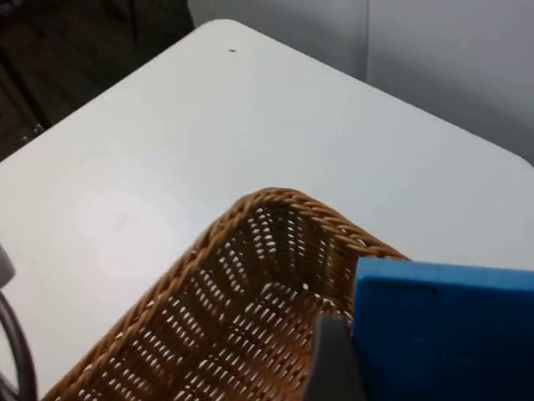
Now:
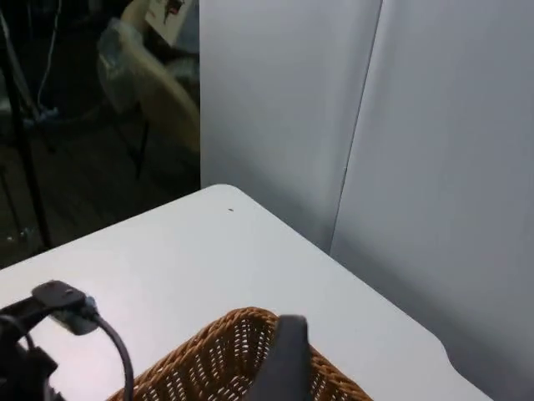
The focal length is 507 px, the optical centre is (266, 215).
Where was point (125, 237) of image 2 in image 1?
[109, 113]
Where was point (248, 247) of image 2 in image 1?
[260, 94]
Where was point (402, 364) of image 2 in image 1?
[480, 201]
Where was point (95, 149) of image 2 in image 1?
[84, 21]
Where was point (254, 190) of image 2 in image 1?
[257, 21]
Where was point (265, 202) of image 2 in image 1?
[275, 33]
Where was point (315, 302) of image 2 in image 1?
[357, 146]
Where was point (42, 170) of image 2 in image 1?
[36, 57]
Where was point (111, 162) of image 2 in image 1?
[104, 32]
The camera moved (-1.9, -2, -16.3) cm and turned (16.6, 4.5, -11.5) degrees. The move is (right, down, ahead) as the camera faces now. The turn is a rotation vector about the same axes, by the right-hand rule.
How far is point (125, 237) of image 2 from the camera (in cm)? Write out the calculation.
Same point in image 1: (109, 113)
Lens distortion: small
With the camera's turn undone = (109, 113) rotated by (-16.6, -4.5, 11.5) degrees = (78, 226)
Shift in x = 78 - 125 = -47 px
Pixels from centre = 78 - 266 = -188 px
Depth = (focal length * move right - pixels from centre * move ahead) / shift = (507 * (-1.9) - (-188) * (-16.3)) / (-47) = (-963.3 - 3064.4) / (-47) = -4027.7 / (-47) = 85.7 cm
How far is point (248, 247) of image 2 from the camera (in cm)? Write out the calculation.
Same point in image 1: (260, 94)
Lens distortion: small
With the camera's turn undone = (260, 94) rotated by (-16.6, -4.5, 11.5) degrees = (230, 239)
Shift in x = 230 - 248 = -18 px
Pixels from centre = 230 - 266 = -36 px
Depth = (focal length * move right - pixels from centre * move ahead) / shift = (507 * (-1.9) - (-36) * (-16.3)) / (-18) = (-963.3 - 586.8) / (-18) = -1550.1 / (-18) = 86.1 cm
